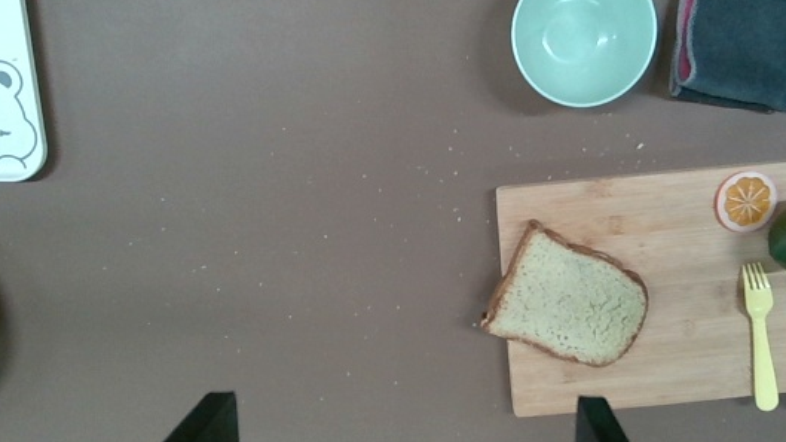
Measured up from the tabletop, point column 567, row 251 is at 3.2 cm.
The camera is 54.5 cm above the tabletop.
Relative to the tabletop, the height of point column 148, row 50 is 0.0 cm.
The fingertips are 39.7 cm off the tabletop.
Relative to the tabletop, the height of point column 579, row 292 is 3.2 cm.
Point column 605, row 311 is 3.2 cm above the tabletop.
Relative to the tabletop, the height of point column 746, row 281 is 2.1 cm.
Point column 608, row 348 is 3.2 cm above the tabletop.
